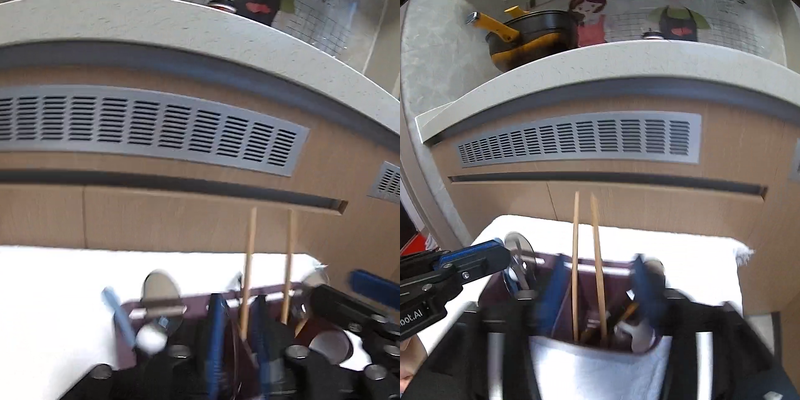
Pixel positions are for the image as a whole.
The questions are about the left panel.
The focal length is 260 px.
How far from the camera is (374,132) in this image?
1.102ft

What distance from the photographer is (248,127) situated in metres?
0.304

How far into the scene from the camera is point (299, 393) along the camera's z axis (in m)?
0.060

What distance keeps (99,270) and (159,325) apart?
18.8cm

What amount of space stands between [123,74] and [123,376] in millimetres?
267

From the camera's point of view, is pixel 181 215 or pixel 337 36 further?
pixel 337 36

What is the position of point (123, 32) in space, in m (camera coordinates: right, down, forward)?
(-0.078, -0.163, 0.203)

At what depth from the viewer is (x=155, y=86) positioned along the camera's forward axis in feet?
0.851

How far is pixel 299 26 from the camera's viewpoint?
70.2 cm

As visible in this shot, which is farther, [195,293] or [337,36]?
[337,36]

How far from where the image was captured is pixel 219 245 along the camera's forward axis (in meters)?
0.392

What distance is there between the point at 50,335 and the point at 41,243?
0.151 metres

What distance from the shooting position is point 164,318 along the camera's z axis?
15.6 centimetres

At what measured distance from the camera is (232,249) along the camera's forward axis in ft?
1.322

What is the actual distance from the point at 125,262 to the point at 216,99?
0.238 meters

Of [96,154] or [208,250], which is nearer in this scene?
[96,154]

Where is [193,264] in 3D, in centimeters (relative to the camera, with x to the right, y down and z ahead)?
(-0.9, 9.3, 36.8)
